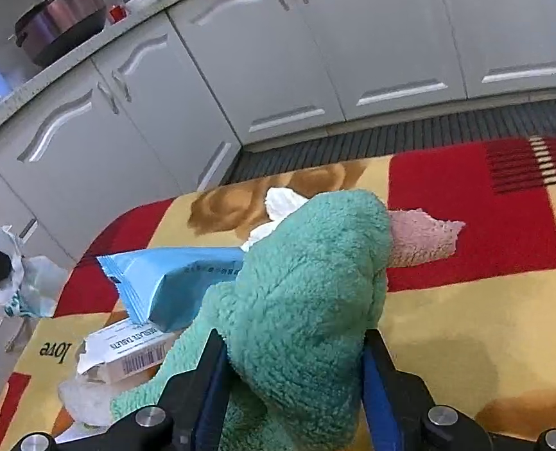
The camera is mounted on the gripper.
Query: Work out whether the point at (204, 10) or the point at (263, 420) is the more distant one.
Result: point at (204, 10)
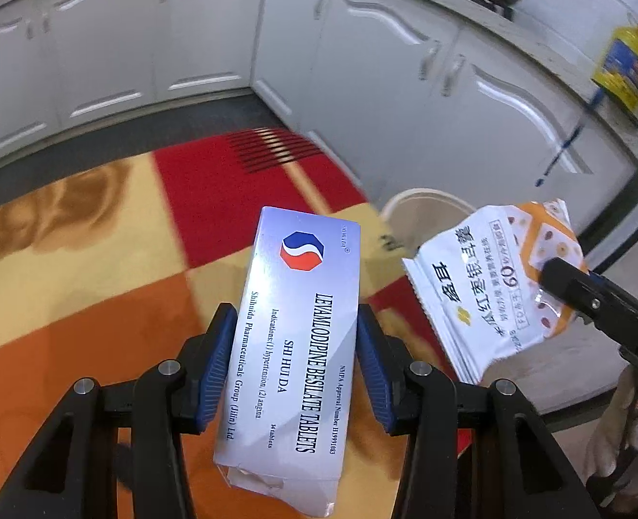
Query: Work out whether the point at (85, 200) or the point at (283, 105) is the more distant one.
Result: point at (283, 105)
